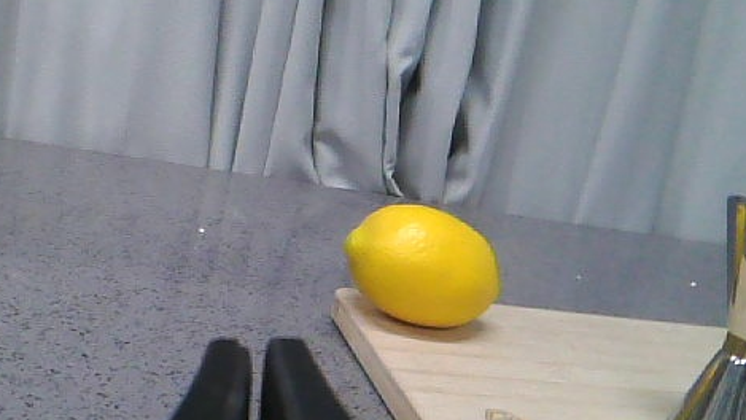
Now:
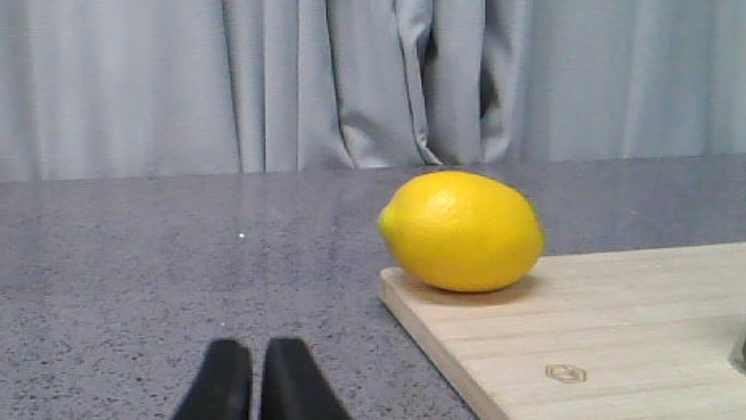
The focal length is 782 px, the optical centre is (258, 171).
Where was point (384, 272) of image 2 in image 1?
[339, 292]
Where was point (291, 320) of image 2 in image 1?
[242, 322]
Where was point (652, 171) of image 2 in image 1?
[600, 240]
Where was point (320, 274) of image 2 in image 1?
[275, 282]
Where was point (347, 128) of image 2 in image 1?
[319, 143]
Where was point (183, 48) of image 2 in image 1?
[174, 34]
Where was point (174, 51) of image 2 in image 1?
[164, 35]
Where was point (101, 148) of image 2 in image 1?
[72, 117]
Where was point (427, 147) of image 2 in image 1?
[392, 177]
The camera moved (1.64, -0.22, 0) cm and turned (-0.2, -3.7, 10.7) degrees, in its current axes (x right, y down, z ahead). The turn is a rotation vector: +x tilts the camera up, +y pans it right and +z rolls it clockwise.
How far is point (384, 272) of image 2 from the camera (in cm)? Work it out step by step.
In image 1: (339, 292)
Lens distortion: small
With the camera's turn undone = (339, 292) rotated by (0.2, 3.7, -10.7) degrees = (411, 268)
Disparity in x = 411 - 384 = 27 px
Pixels from centre = 411 - 258 = 153 px
Depth = (focal length * move right - pixels from centre * move ahead) / disparity = (782 * 1.64 - 153 * 0) / 27 = (1282.48 - 0) / 27 = 1282.48 / 27 = 47.5 cm
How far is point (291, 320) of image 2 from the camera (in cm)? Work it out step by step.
In image 1: (242, 322)
Lens distortion: small
With the camera's turn undone = (242, 322) rotated by (0.2, 3.7, -10.7) degrees = (320, 315)
Disparity in x = 320 - 291 = 29 px
Pixels from centre = 320 - 258 = 62 px
Depth = (focal length * move right - pixels from centre * move ahead) / disparity = (782 * 1.64 - 62 * 0) / 29 = (1282.48 - 0) / 29 = 1282.48 / 29 = 44.2 cm
